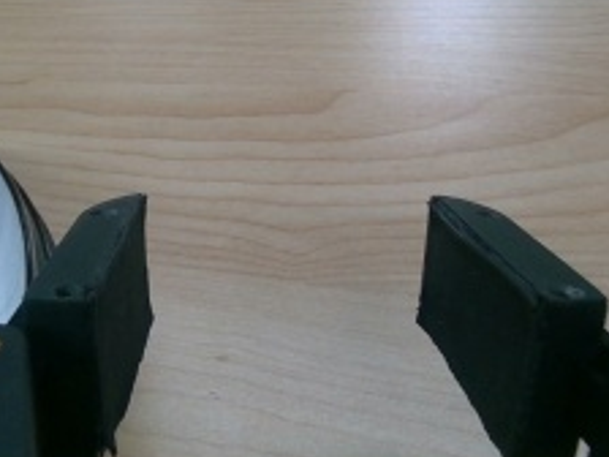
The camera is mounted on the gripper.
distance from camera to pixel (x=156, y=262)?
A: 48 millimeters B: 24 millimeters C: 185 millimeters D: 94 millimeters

C: 185 millimeters

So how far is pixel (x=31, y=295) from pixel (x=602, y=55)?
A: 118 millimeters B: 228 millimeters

B: 228 millimeters

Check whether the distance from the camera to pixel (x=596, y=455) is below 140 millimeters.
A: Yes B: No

A: Yes

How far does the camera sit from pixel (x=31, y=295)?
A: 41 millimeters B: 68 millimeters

B: 68 millimeters

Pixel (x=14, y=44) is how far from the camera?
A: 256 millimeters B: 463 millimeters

A: 256 millimeters

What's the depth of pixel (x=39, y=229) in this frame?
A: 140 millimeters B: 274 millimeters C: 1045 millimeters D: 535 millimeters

A: 140 millimeters

